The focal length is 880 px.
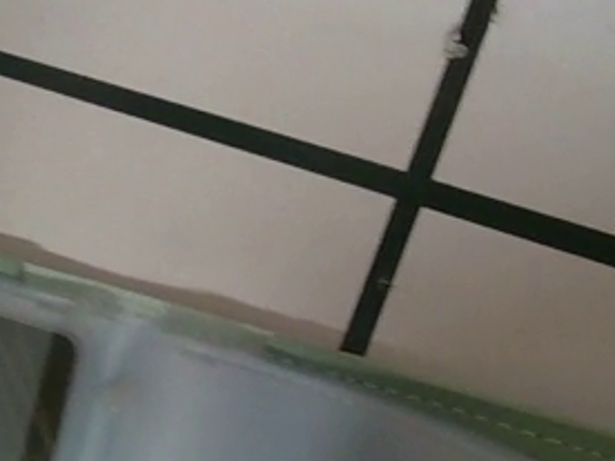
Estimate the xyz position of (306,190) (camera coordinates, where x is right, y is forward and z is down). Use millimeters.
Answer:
(0, 132, -6)

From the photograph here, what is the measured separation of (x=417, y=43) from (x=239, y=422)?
0.060 meters

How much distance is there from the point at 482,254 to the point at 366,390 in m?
0.024

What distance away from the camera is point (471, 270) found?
0.408 ft

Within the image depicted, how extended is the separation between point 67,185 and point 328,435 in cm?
5.9

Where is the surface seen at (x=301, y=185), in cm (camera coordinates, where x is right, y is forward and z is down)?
(-0.1, 13.3, -0.6)

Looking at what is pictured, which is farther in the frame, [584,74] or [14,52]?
[14,52]

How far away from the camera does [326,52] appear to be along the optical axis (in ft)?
0.442

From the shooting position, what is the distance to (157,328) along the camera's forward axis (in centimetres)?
13.4

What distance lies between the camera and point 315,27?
136mm

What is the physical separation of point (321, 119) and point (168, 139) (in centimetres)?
2.5

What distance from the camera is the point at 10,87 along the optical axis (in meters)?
0.149

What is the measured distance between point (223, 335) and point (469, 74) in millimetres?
51

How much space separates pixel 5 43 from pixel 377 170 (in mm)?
69

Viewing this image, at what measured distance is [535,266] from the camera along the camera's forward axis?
0.122 meters

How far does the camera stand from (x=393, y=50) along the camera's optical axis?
0.132 meters

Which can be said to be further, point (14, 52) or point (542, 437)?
point (14, 52)

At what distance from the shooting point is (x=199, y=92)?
139mm

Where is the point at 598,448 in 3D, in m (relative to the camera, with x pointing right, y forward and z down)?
(0.037, 0.116, 0.028)

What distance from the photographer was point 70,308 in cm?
13.5
